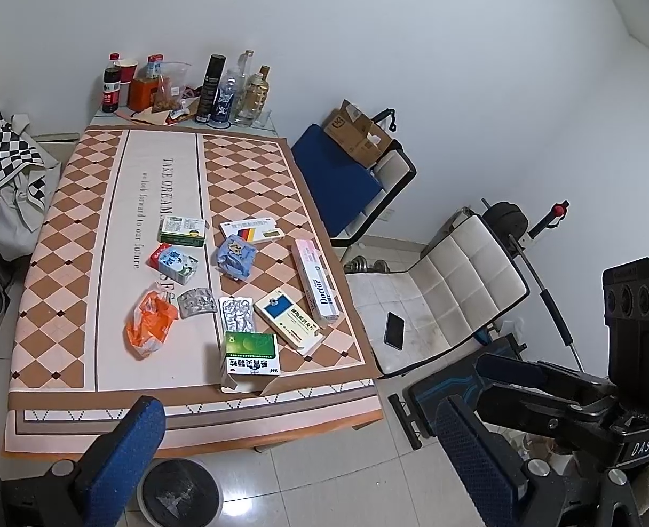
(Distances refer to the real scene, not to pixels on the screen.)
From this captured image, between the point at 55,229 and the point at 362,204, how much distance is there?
3.476 ft

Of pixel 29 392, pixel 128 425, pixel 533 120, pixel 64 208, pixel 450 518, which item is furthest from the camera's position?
pixel 533 120

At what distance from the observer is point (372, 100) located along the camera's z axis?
129.2cm

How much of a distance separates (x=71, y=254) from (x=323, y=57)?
107.9cm

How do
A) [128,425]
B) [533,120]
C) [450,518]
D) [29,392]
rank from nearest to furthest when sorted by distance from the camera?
[128,425] → [29,392] → [450,518] → [533,120]

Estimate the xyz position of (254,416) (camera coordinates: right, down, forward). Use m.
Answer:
(-0.114, 0.251, 0.488)

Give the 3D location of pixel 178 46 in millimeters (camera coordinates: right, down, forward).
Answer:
(-478, -777, 871)

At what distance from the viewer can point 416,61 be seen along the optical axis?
115.4 cm

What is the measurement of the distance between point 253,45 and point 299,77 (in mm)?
231

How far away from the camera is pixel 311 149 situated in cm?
134.1

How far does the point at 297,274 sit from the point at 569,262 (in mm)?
1781

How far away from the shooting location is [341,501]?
104.3cm

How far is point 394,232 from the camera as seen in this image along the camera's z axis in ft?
7.071

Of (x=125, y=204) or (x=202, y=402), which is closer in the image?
(x=202, y=402)

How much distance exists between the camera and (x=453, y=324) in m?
1.249

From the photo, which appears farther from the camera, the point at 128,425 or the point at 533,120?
the point at 533,120

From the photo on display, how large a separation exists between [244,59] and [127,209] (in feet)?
2.369

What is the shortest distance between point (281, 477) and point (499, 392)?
118.2cm

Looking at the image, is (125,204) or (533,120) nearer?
(125,204)

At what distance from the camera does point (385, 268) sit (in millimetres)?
1943

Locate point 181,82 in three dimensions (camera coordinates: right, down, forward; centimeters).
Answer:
(-48.8, -66.6, 95.8)

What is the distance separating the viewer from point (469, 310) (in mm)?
1200

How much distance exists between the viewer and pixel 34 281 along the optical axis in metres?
0.440
